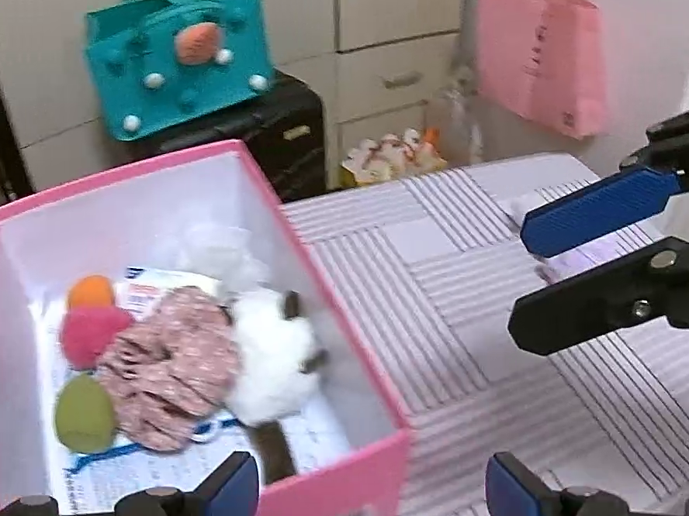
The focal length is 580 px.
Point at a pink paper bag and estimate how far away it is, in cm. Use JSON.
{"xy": [538, 41], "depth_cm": 96.5}
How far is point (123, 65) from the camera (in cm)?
75.1
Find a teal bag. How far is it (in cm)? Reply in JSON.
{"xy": [181, 55], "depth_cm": 77.0}
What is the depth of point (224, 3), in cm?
76.8
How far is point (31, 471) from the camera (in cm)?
29.4
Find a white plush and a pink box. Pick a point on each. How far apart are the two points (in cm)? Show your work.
White plush: pixel (271, 387), depth ≈ 33.4 cm
Pink box: pixel (108, 222), depth ≈ 40.3 cm
Offset across the image ≈ 18.0 cm
Depth offset = 40.3 - 33.4 = 6.9 cm
Distance = sqrt(offset across the image^2 + depth offset^2) = sqrt(18.0^2 + 6.9^2) = 19.3 cm
